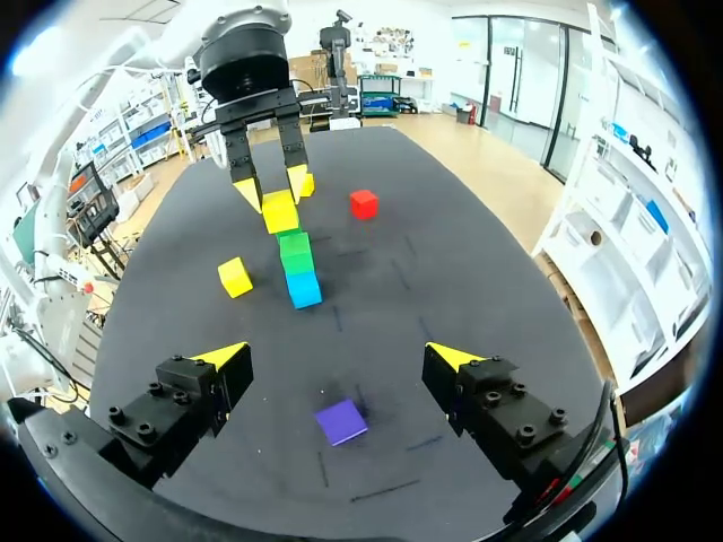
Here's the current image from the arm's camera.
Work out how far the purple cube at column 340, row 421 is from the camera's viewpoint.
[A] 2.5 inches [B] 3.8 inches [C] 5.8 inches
C
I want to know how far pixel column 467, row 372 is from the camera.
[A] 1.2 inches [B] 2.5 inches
B
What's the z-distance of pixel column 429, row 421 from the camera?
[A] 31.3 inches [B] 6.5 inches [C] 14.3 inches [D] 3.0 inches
B
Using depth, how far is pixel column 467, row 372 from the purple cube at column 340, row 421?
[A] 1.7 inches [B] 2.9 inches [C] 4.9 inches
C
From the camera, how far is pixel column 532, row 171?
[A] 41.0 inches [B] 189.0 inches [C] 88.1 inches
C
